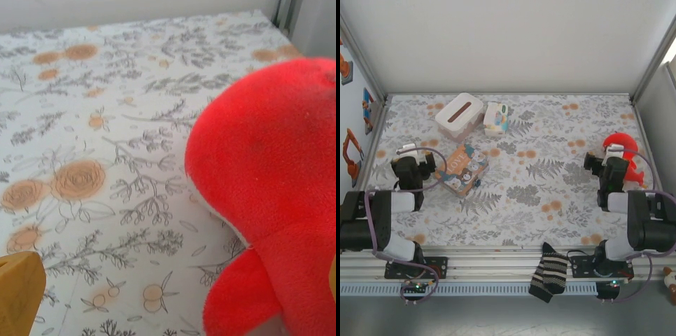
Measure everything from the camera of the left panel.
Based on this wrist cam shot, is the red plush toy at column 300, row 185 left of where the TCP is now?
no
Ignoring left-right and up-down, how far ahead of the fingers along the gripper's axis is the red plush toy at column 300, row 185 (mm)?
approx. 41 millimetres
